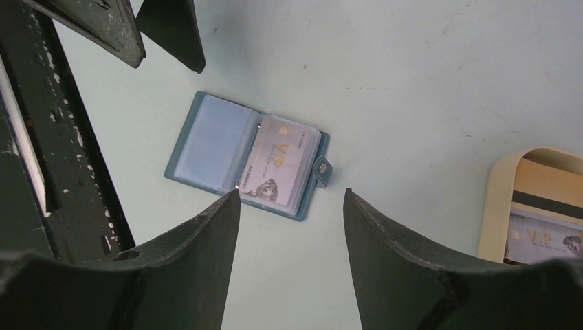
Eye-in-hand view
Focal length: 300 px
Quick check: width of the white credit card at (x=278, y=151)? approximately 2.2 in
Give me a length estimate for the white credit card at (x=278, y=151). approximately 3.5 in
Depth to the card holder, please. approximately 12.4 in
